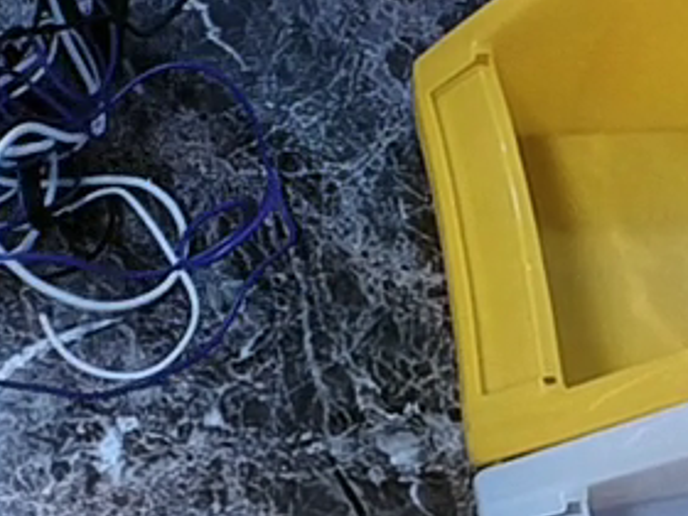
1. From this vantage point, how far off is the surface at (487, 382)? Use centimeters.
19.7 cm
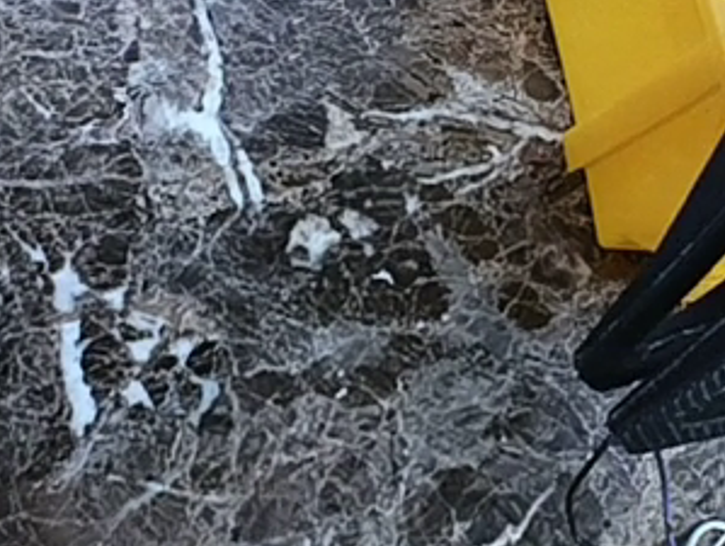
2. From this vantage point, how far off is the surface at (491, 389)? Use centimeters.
23.2 cm
